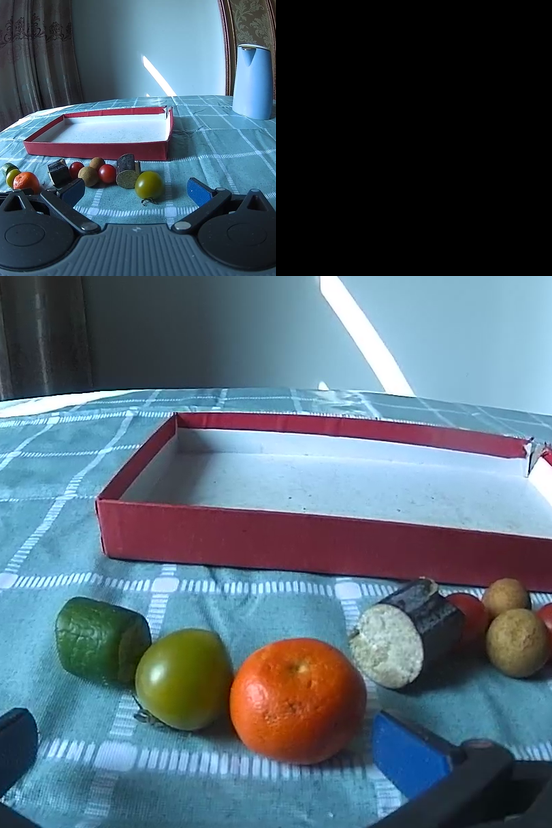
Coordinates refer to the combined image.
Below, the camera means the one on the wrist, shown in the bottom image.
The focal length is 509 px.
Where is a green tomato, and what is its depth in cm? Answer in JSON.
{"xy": [184, 679], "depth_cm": 16.2}
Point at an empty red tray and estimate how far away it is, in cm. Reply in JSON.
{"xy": [356, 550], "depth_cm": 24.0}
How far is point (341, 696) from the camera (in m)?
0.149
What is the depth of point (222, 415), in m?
0.400
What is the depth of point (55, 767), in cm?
15.8
